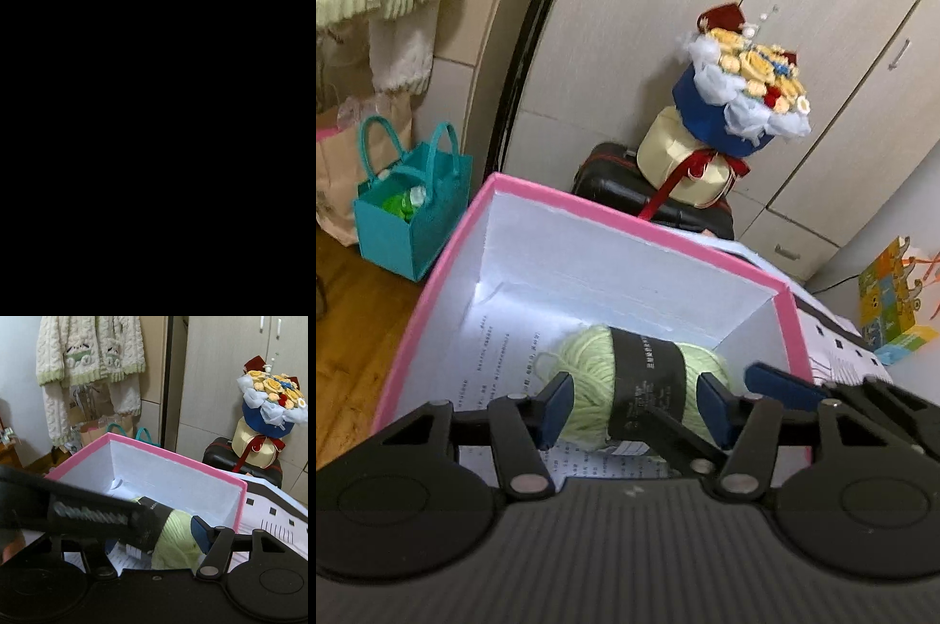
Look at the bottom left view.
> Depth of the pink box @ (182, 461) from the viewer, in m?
0.218 m.
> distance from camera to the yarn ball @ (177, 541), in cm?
17.0 cm.
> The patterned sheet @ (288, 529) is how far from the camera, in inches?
10.1 in.
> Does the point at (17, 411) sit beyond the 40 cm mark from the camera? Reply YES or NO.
YES.
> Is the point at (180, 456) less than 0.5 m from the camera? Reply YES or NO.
YES.
